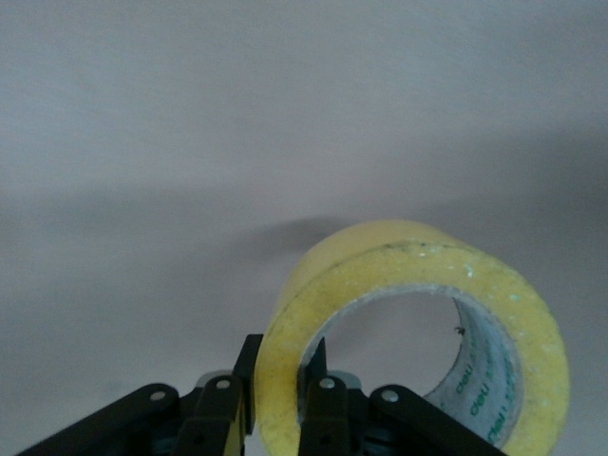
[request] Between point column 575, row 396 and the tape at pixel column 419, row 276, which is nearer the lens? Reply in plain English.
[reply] Pretty sure it's the tape at pixel column 419, row 276.
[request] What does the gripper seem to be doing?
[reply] It seems to be gripping a ring-shaped roll by its rim, perhaps to pick it up or move it.
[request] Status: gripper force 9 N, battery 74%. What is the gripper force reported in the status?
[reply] 9 N
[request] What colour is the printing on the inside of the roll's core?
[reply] The printing on the inside of the core is green.
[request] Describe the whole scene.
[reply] Two black gripper fingers reach in from the bottom of the view, with a yellow roll of tape between them. One finger is inside the roll's hole and the other is outside it. The background is a plain greyish surface with soft shadows.
